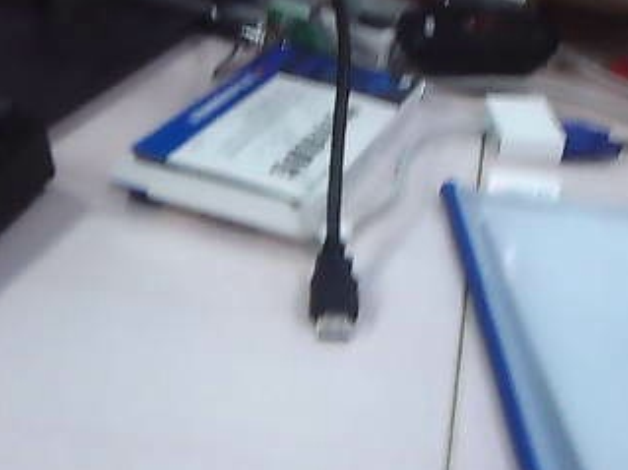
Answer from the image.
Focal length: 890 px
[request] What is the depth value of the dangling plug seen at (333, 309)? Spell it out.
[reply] thirty-six centimetres
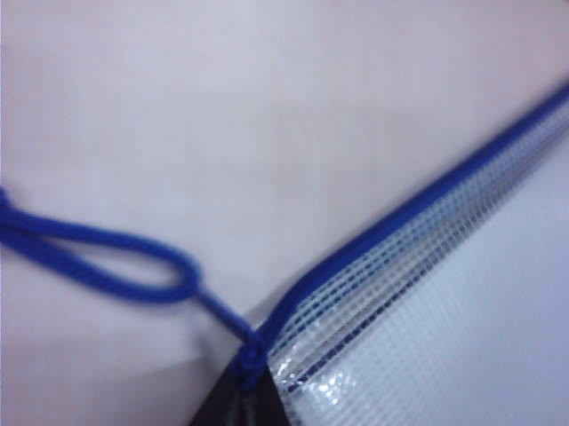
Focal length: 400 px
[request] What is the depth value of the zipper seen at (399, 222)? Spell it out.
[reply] thirteen centimetres
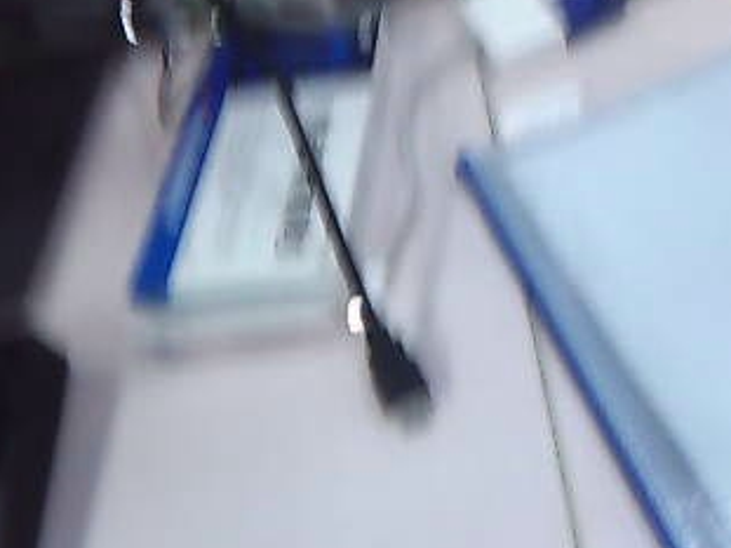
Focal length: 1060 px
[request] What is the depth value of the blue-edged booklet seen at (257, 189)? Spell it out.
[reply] fifty centimetres
